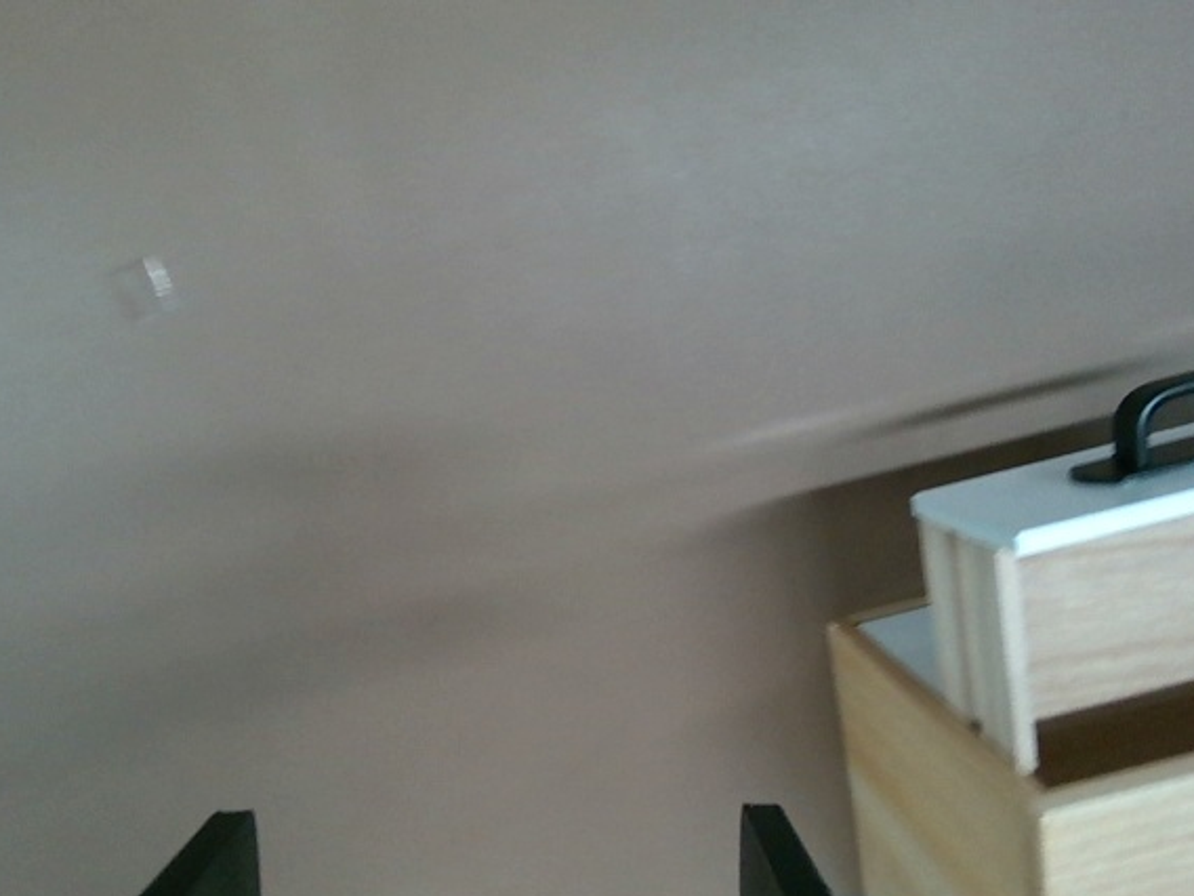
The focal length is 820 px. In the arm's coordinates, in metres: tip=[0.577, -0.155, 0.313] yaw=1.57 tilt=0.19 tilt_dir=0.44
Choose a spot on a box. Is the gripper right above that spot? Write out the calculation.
Box: pixel (1087, 850)
Where the gripper would land: (491, 481)
Gap right in the picture ≈ 0.230 m
Gap up in the picture ≈ -0.114 m
Picture right, in the arm's axes = (cos(yaw), sin(yaw)) = (cos(1.57), sin(1.57)) = (0.001, 1.000)
Picture up, in the arm's axes = (-sin(yaw), cos(yaw)) = (-1.000, 0.001)
Move = gap right × picture right + gap up × picture up = 0.230 × (0.001, 1.000) + (-0.114) × (-1.000, 0.001) = (0.114, 0.230) m
Goal = tip + move = (0.577, -0.155) + (0.114, 0.230) = (0.691, 0.075) m
Length of the move = √(0.114² + 0.230²) = 0.257 m
Lined up (within 0.02 m)? 0.257 ≥ 0.02, so no
